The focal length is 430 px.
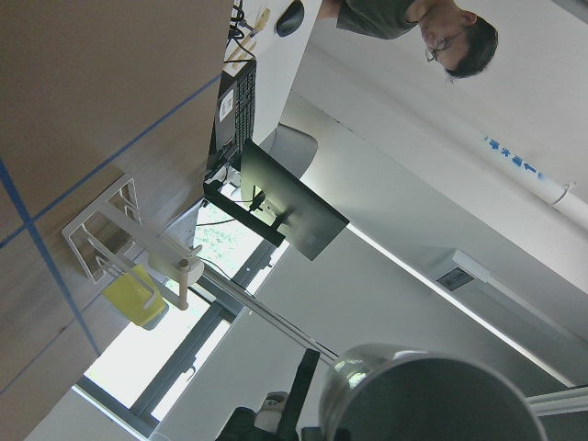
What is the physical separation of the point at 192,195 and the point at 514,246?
1919 millimetres

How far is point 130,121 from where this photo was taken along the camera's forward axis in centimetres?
58.9

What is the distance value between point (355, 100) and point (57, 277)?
2054mm

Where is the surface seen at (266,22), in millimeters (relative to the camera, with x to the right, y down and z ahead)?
(-65, -476, 1014)

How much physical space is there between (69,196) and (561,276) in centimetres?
243.2

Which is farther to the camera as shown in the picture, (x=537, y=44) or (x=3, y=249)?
(x=537, y=44)

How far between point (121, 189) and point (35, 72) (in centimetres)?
30.5

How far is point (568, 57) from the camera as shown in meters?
2.158

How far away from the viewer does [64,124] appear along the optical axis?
0.477 metres

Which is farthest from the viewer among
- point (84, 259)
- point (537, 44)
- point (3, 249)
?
point (537, 44)

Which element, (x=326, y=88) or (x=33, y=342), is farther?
(x=326, y=88)

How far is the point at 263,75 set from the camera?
1266 millimetres

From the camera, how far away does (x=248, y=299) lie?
53.61 inches

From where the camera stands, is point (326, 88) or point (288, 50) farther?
point (326, 88)

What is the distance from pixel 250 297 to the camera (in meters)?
1.363

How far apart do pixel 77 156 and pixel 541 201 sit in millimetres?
2534

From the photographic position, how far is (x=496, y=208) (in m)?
2.346

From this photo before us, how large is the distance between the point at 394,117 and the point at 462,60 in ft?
3.275

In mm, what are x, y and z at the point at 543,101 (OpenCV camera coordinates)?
(1390, -679, 2378)

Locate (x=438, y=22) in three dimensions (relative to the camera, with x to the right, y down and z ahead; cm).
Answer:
(49.0, -68.1, 144.8)

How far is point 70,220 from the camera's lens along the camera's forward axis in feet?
2.019

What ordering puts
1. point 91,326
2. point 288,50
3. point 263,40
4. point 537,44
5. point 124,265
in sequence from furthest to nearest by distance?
point 537,44, point 288,50, point 263,40, point 91,326, point 124,265

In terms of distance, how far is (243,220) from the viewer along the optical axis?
123.2cm
